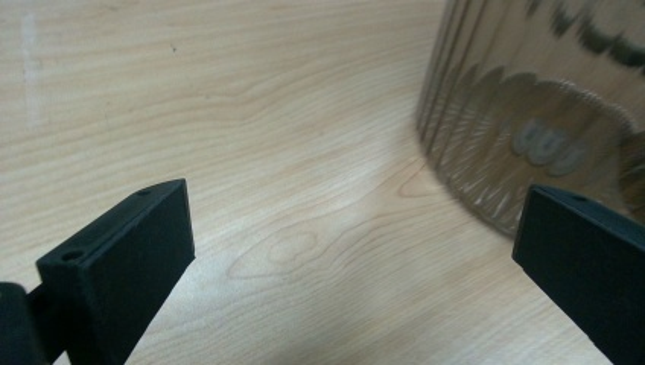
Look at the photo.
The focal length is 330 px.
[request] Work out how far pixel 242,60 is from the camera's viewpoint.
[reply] 249 millimetres.
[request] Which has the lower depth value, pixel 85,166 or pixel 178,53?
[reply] Pixel 85,166.
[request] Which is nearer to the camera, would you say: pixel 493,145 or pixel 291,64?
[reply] Pixel 493,145.
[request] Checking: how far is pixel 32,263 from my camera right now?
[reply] 146 millimetres.
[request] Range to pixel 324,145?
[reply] 201 millimetres.
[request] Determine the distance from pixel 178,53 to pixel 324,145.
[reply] 142 millimetres.
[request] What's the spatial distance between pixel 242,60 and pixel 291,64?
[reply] 37 millimetres.
